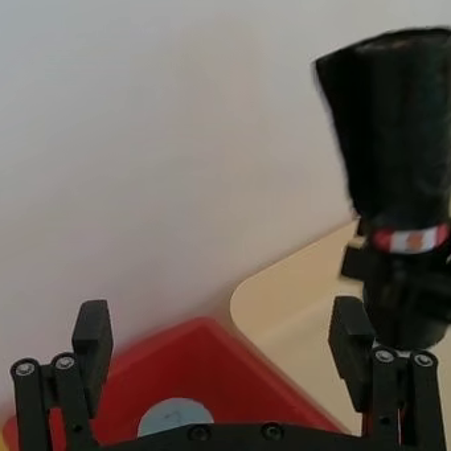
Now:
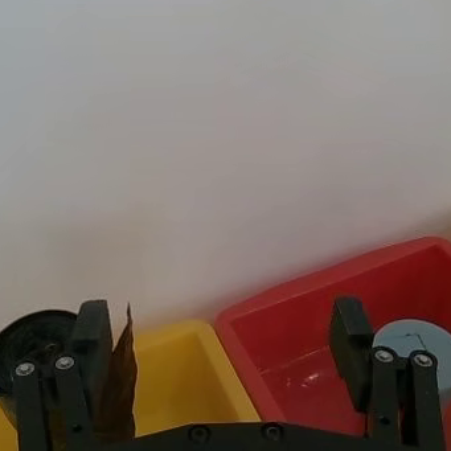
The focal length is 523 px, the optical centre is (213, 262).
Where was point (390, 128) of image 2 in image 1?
[145, 237]
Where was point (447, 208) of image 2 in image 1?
[215, 290]
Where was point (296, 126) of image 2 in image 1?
[54, 247]
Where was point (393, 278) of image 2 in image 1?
[172, 359]
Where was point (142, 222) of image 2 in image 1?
out of view
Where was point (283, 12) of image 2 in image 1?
[20, 162]
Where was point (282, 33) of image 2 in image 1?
[23, 178]
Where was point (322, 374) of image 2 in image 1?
out of view
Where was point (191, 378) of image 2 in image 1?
out of view
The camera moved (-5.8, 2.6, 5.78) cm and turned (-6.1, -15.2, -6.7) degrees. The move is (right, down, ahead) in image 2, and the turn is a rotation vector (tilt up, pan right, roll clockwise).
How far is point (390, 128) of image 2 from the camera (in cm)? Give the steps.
Same point in image 1: (145, 237)
Lens distortion: small
With the camera's turn undone = (145, 237) rotated by (6.1, 15.2, 6.7) degrees = (291, 181)
Parallax in x = 291 - 390 = -99 px
Pixels from centre = 291 - 213 = 78 px
Depth = (focal length * move right - pixels from centre * move ahead) / parallax = (523 * (-5.8) - 78 * 5.78) / (-99) = (-3033.4 - 450.84) / (-99) = -3484.24 / (-99) = 35.2 cm
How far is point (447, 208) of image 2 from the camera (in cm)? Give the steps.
Same point in image 1: (215, 290)
Lens distortion: small
With the camera's turn undone = (215, 290) rotated by (6.1, 15.2, 6.7) degrees = (357, 242)
Parallax in x = 357 - 447 = -90 px
Pixels from centre = 357 - 213 = 144 px
Depth = (focal length * move right - pixels from centre * move ahead) / parallax = (523 * (-5.8) - 144 * 5.78) / (-90) = (-3033.4 - 832.32) / (-90) = -3865.72 / (-90) = 43.0 cm
